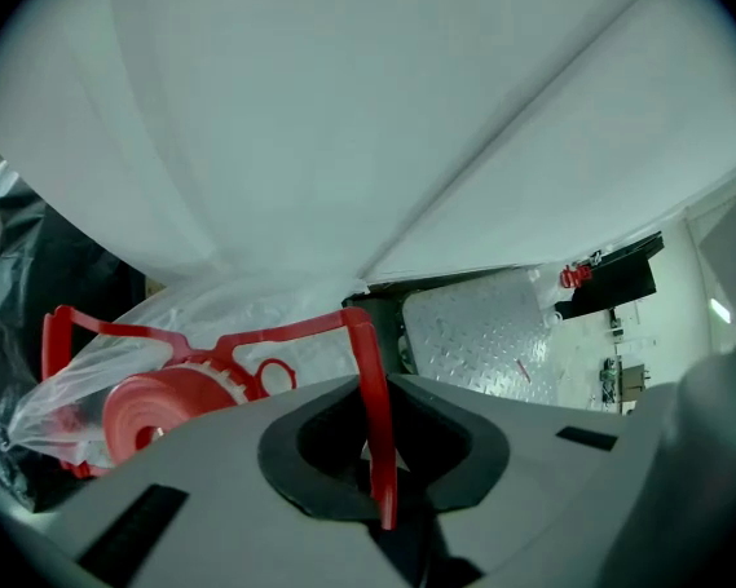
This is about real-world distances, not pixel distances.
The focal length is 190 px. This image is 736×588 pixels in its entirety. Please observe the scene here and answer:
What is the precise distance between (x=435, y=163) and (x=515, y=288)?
672 mm

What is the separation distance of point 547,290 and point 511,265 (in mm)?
537

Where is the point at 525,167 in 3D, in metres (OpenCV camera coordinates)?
(0.187, -0.148, 0.165)

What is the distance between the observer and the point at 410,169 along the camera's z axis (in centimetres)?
16.6

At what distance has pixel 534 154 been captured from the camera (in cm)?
14.5

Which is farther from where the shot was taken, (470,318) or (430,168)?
(470,318)

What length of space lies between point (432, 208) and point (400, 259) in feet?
0.48

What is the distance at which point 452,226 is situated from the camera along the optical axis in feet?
0.94

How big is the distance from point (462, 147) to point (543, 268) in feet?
3.99

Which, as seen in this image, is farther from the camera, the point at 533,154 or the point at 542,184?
the point at 542,184

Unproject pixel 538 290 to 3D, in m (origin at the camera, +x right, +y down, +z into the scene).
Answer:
(1.018, -0.009, 0.943)

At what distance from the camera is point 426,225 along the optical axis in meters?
0.27

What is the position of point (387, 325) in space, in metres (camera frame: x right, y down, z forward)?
(0.057, 0.093, 0.577)

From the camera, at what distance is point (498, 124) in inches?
4.53

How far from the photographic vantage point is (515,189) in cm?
20.6

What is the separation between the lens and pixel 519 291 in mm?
625

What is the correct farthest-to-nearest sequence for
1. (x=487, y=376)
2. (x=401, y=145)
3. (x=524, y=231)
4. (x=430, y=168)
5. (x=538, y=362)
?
(x=538, y=362) > (x=487, y=376) > (x=524, y=231) > (x=430, y=168) > (x=401, y=145)

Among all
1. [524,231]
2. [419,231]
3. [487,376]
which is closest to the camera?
[419,231]

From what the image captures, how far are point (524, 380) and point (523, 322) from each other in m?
0.20

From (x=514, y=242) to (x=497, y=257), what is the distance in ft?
0.34

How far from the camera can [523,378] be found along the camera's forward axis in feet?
1.74

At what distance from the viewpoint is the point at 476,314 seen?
0.52m

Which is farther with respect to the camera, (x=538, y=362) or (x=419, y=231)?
(x=538, y=362)
